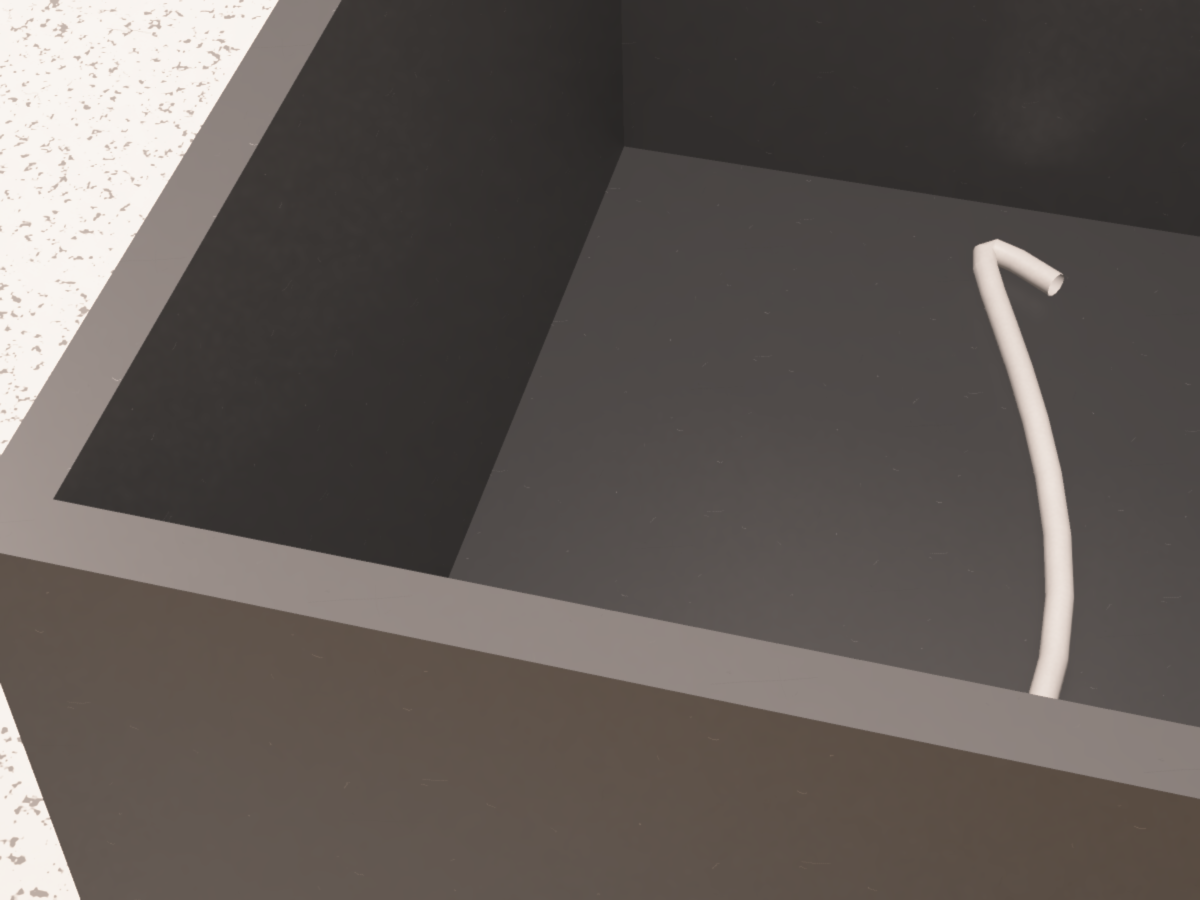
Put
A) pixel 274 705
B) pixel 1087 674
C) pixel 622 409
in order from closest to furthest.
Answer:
pixel 274 705 < pixel 1087 674 < pixel 622 409

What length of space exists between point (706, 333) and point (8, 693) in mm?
267

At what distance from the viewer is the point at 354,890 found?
0.322 meters

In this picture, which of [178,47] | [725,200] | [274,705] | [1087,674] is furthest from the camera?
[178,47]

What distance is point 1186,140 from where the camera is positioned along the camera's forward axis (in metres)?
0.543

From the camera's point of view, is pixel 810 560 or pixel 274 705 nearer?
pixel 274 705

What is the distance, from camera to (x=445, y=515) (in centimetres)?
48.2

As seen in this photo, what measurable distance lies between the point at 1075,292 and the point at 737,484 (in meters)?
0.106

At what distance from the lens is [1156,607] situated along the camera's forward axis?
1.586 feet

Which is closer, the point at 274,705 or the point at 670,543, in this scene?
the point at 274,705

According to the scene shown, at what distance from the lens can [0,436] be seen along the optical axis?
0.530 metres

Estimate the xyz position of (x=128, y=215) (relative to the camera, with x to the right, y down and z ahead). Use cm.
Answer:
(-12.4, -6.1, 58.3)

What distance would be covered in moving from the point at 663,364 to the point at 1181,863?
0.288 m

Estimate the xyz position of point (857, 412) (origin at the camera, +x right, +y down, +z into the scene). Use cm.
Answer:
(6.1, -0.9, 52.5)

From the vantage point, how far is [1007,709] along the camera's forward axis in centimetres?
26.2

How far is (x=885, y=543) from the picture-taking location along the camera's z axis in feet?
1.632

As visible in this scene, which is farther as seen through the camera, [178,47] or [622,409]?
[178,47]

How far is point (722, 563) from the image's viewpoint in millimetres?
495

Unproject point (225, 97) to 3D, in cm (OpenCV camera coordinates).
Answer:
(-5.8, -5.4, 34.4)

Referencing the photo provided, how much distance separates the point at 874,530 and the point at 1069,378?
0.225 ft

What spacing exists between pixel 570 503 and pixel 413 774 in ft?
0.709

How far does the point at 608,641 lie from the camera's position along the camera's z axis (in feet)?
0.887

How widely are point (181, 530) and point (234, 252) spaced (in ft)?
0.211
